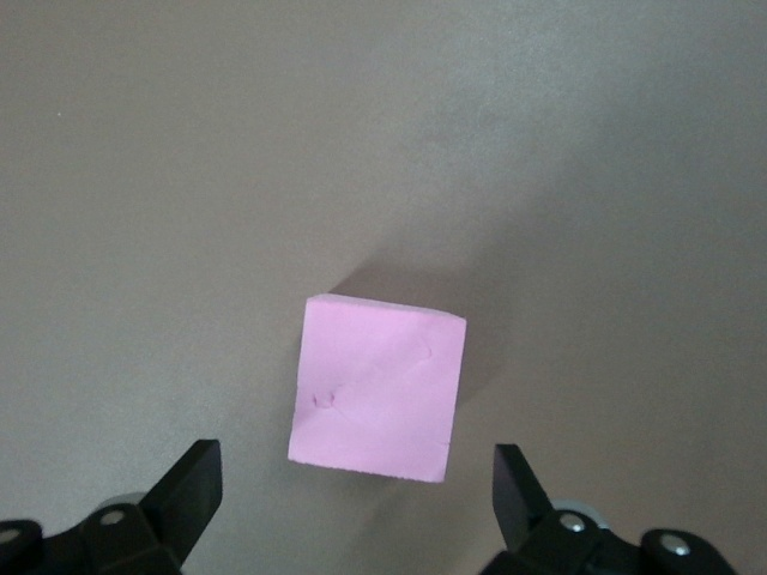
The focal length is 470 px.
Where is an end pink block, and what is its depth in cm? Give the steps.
Position in the image: (379, 368)
Endpoints: (298, 376), (456, 398)
Apparent span = √((456 − 298)² + (398 − 376)²) = 160 px
Real span ≈ 5.9 cm
Depth = focal length × real span ÷ apparent span = 470 × 5.9 ÷ 160 = 17.3 cm
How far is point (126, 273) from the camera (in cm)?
22.9
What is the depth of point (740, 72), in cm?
22.7
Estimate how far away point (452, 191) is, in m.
0.229
